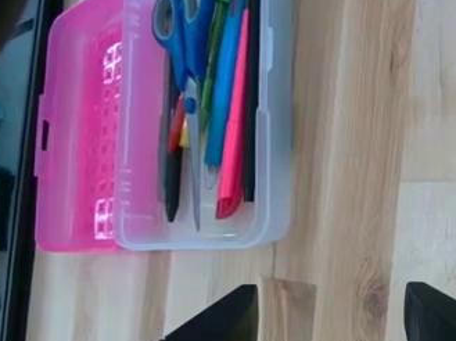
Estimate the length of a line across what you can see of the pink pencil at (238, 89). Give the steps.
Real span ~ 13.2 cm
Edges: (228, 216), (245, 9)
Span in the image = sqrt((245 - 228)**2 + (216 - 9)**2) = 208 px
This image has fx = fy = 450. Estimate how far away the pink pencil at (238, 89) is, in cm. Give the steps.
Depth = focal length * real span / span in the image = 450 * 13.2 / 208 = 28.6 cm
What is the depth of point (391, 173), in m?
0.23
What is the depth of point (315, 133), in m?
0.26
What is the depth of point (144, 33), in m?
0.33
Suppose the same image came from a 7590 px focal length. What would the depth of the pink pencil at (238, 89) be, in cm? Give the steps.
Depth = focal length * real span / span in the image = 7590 * 13.2 / 208 = 481.7 cm
